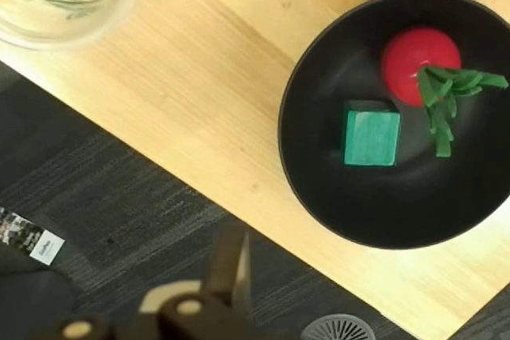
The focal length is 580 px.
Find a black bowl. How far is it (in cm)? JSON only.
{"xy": [405, 205], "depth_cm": 43.2}
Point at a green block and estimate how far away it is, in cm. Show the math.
Location: (373, 126)
Endpoints: (368, 165), (374, 111)
Apparent size = sqrt((374 - 368)^2 + (165 - 111)^2) = 54 px
Actual size: about 3.8 cm
Distance = focal length * actual size / apparent size = 580 * 3.8 / 54 = 40.8 cm
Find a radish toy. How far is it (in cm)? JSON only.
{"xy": [426, 78], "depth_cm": 34.1}
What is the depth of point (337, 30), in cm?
35.5
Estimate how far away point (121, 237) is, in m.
1.305
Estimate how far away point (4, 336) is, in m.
1.159
